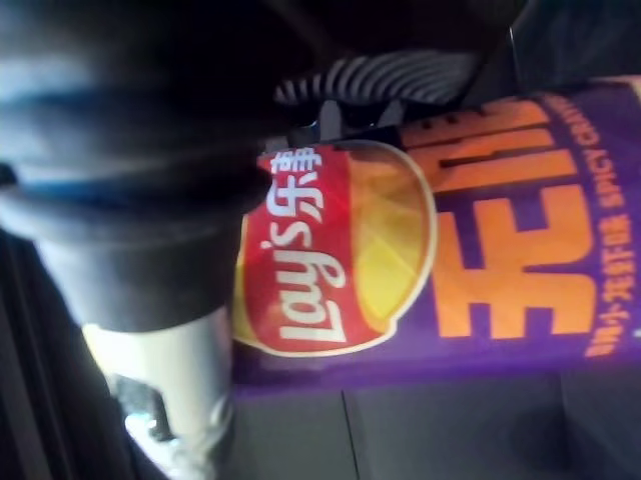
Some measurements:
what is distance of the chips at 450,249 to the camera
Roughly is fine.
7 cm

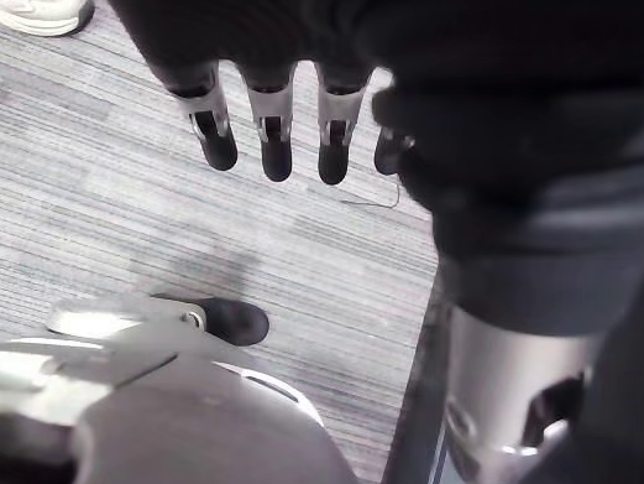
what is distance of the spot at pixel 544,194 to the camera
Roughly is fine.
6 cm

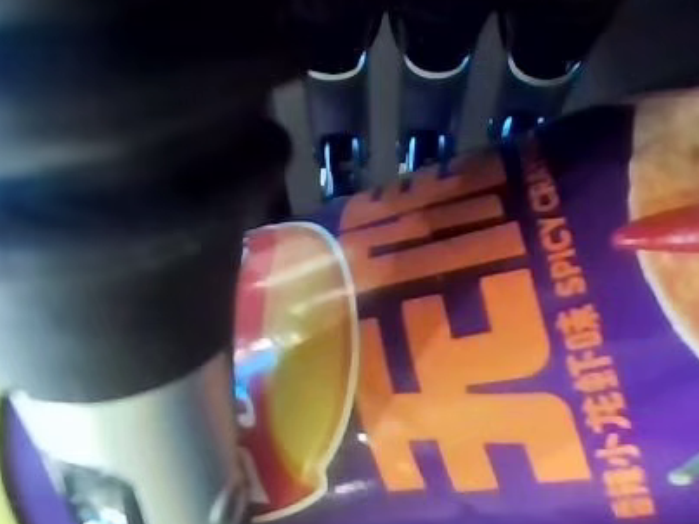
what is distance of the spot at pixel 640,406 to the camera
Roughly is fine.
8 cm

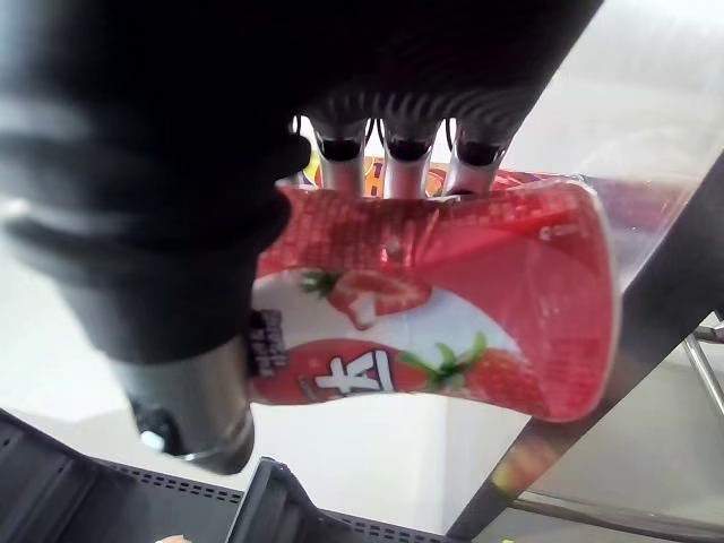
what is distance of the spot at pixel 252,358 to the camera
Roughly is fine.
8 cm

